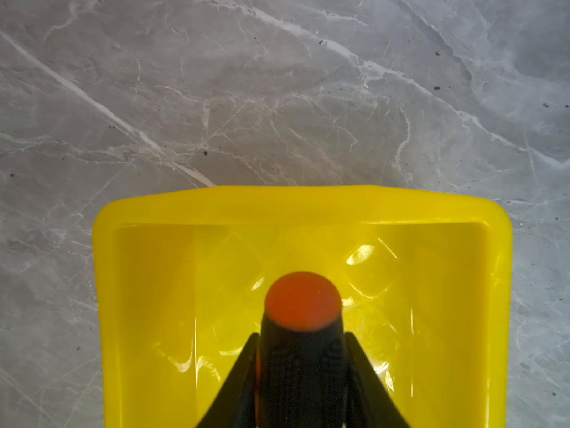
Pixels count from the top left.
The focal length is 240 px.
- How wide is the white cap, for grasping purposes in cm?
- No white cap visible
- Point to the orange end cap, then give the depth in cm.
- x=302, y=299, 6.6 cm
